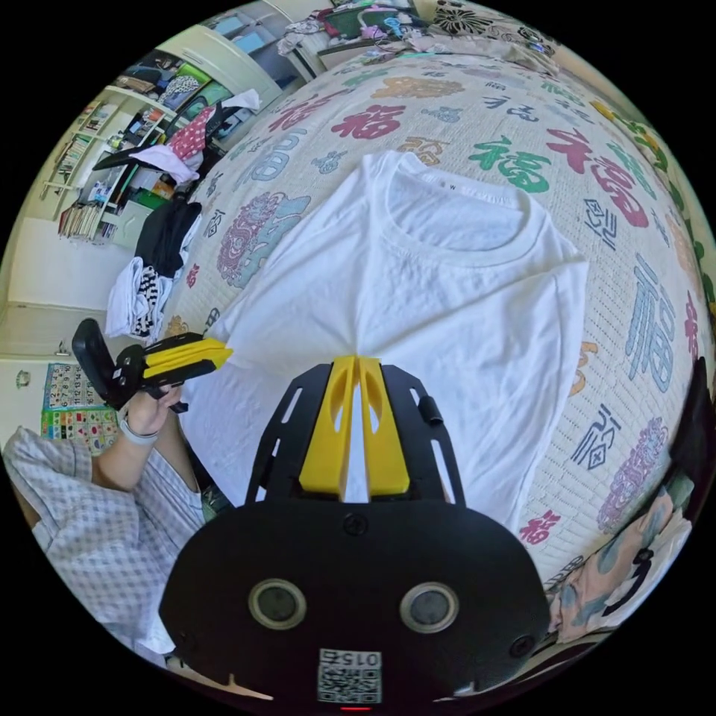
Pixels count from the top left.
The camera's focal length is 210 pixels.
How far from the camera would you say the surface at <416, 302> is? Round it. Around 0.16 meters
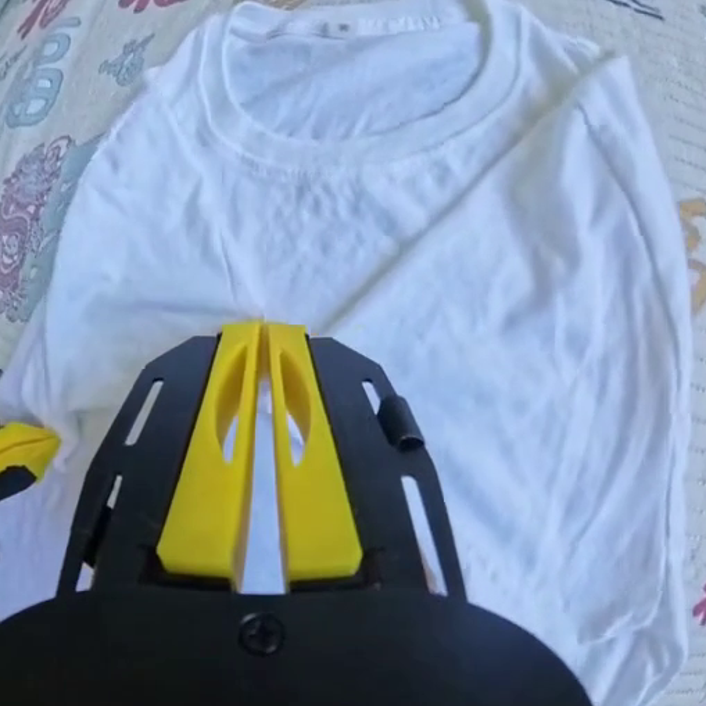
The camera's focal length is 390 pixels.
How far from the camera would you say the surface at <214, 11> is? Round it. Around 0.19 meters
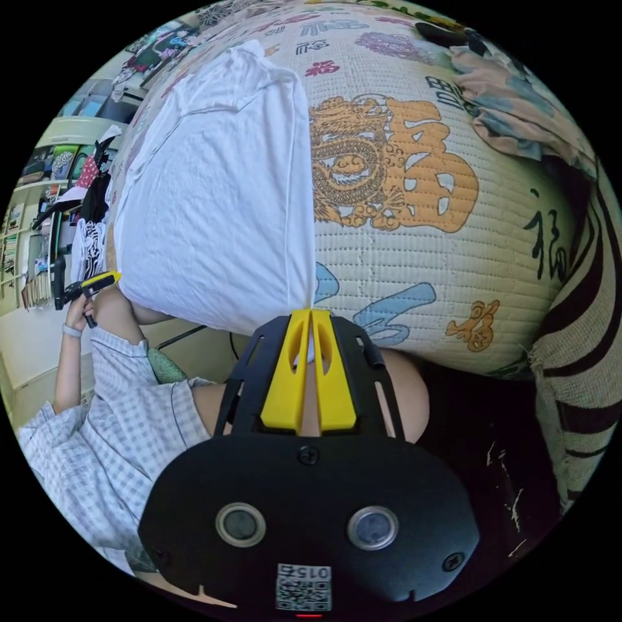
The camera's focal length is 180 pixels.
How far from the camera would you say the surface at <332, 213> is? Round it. Around 0.13 meters
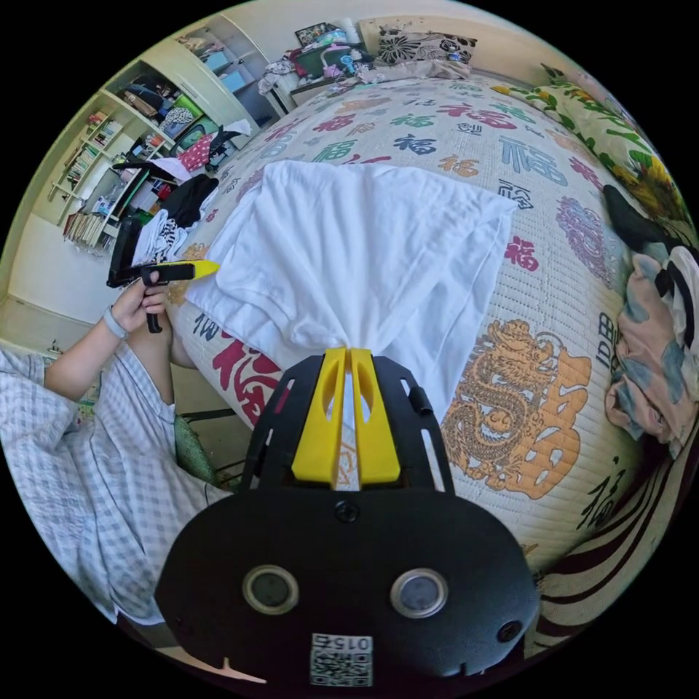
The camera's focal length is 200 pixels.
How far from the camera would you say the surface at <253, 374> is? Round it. Around 0.22 meters
